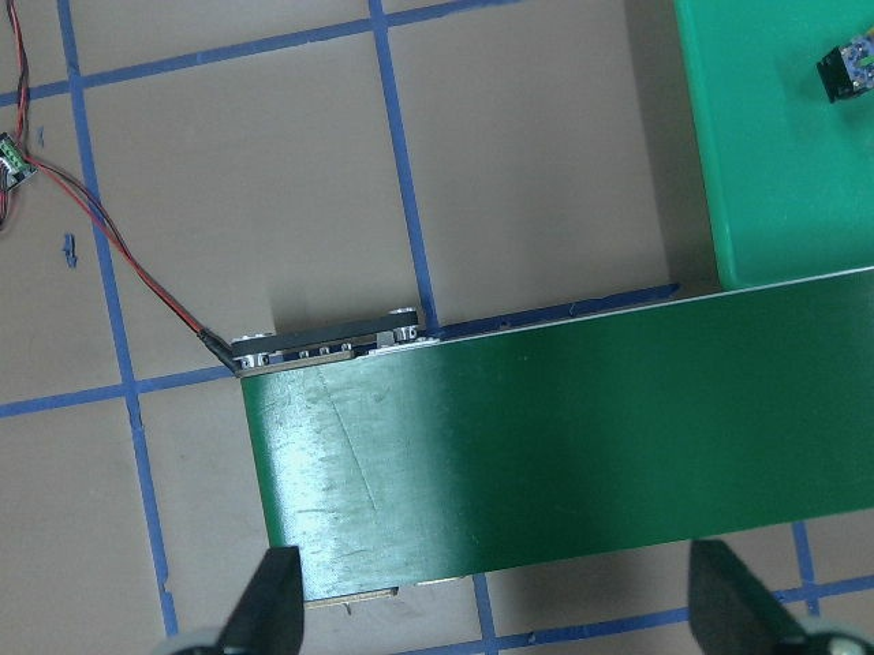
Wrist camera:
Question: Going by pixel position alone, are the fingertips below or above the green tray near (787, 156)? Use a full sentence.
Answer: In the photo, the fingertips are below the green tray near (787, 156).

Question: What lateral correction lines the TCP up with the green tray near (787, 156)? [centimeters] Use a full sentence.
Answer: With respect to the gripper tips, the lateral displacement of the green tray near (787, 156) is 24.2 cm to the right.

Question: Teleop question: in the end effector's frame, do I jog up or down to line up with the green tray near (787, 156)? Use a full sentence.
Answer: To aim directly at the green tray near (787, 156), the end effector must shift, in its own frame, up.

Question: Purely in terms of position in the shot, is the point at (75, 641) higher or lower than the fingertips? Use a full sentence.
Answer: The point at (75, 641) is lower in the shot.

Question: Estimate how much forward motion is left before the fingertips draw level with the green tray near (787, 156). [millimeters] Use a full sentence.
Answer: Counting only the direction the gripper points, the green tray near (787, 156) is ahead of the jaw tips by 329 mm.

